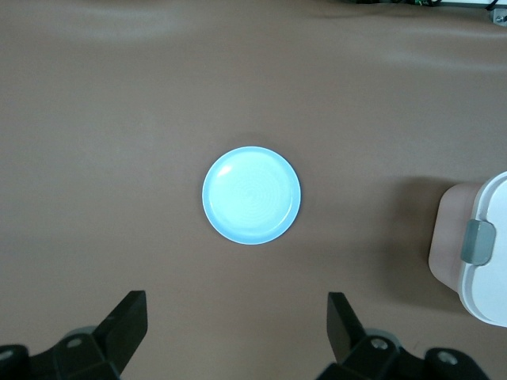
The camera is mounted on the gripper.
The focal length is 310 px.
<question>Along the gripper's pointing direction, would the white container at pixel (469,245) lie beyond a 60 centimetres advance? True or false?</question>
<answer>false</answer>
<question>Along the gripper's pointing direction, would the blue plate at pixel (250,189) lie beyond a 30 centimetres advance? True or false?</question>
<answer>true</answer>
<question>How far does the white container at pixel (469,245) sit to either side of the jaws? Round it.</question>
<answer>13 inches to the right.</answer>
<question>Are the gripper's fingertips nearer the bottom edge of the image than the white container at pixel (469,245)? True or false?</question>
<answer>True.</answer>
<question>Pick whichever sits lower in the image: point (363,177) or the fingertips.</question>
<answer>The fingertips.</answer>
